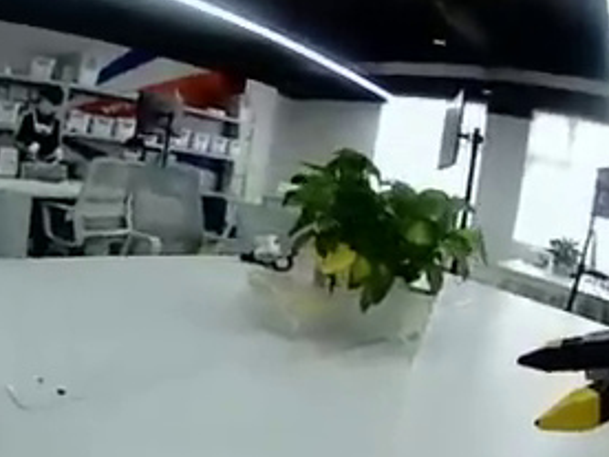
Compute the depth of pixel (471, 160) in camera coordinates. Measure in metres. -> Roughly 2.327 m
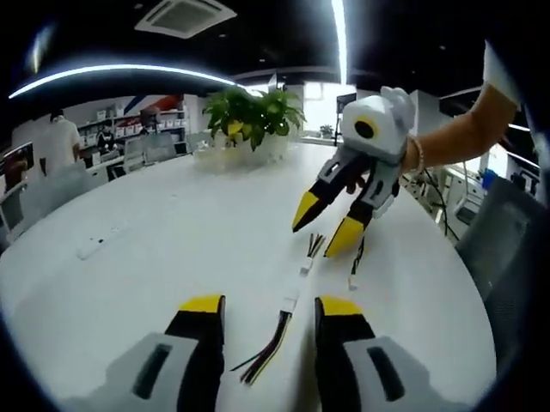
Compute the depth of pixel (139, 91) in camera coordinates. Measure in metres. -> Roughly 3.379 m
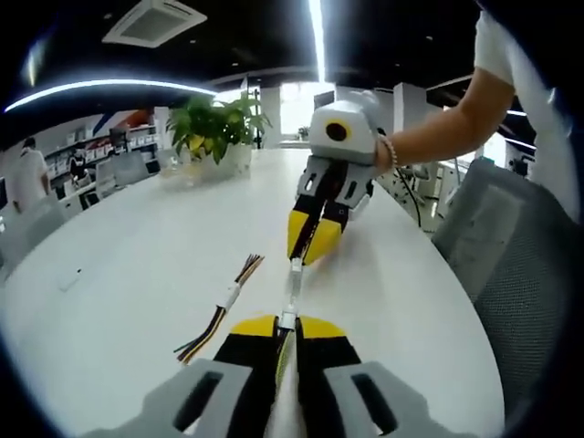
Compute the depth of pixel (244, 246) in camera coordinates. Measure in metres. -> Roughly 0.266 m
